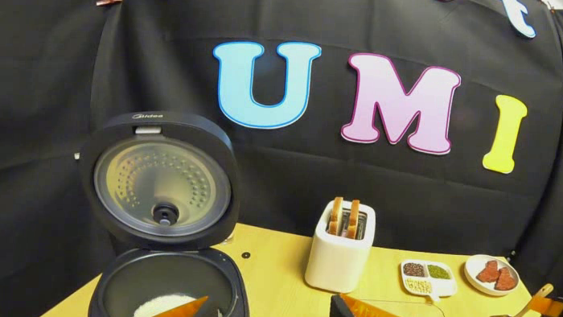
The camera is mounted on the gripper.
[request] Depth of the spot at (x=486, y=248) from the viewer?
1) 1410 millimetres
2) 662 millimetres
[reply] 2)
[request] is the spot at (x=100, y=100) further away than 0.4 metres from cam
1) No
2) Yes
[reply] 2)
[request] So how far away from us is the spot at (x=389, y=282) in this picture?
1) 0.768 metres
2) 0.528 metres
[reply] 2)
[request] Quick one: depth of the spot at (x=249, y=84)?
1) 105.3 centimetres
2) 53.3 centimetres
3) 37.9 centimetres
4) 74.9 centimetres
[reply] 4)
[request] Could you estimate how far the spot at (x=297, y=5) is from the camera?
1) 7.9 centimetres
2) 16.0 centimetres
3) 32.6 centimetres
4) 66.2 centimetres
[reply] 4)
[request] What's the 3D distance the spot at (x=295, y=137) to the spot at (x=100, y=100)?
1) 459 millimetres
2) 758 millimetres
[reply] 2)
